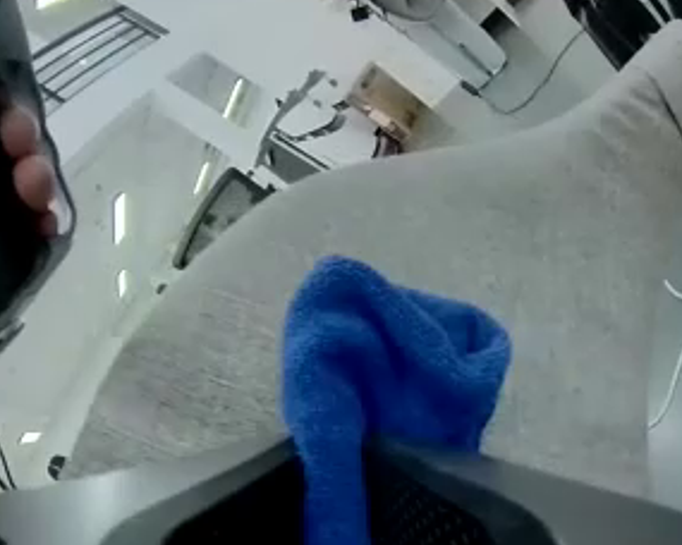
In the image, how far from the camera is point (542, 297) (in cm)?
17.0

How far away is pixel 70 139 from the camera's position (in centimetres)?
260.9

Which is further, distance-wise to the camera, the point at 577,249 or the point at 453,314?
the point at 577,249

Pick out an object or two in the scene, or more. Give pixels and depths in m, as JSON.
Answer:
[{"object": "blue cloth", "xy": [388, 350], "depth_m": 0.106}]

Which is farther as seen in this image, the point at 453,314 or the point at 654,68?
the point at 654,68

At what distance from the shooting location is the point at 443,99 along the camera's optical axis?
282.4 cm

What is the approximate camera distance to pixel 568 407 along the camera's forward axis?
155 mm

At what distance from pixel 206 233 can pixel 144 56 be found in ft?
10.179

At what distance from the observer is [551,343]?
0.165m

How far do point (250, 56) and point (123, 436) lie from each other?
407.5cm

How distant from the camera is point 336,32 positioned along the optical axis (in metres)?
2.848

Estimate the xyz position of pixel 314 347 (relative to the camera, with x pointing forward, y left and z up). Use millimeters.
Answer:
(102, 8, -22)

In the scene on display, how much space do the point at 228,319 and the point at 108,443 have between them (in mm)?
60

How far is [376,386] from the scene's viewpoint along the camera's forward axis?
10.4 cm

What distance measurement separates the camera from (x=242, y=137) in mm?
3451

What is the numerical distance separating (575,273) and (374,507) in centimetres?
16.0

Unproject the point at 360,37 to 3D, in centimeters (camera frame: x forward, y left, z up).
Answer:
(280.4, -16.0, 205.5)

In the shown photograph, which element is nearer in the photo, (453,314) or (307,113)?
(453,314)
